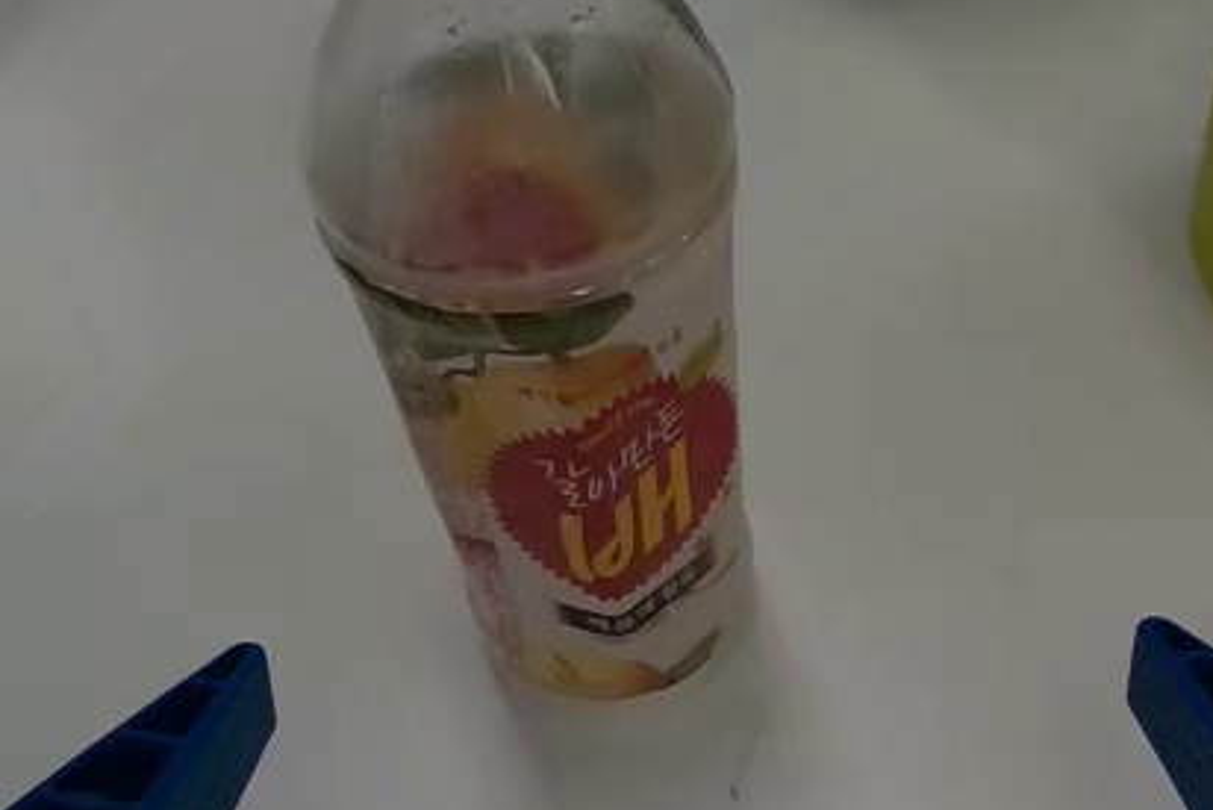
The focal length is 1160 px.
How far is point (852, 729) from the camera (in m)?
0.26
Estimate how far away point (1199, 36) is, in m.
0.43
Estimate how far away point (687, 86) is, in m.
0.17
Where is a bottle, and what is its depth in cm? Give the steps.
Position in the image: (531, 189)
Edge pixels: (310, 187), (734, 175)
Apparent size = √((734 − 310)² + (187 − 175)²) = 424 px
Physical size ≈ 6.2 cm
Depth = focal length × physical size ÷ apparent size = 1160 × 6.2 ÷ 424 = 17.0 cm
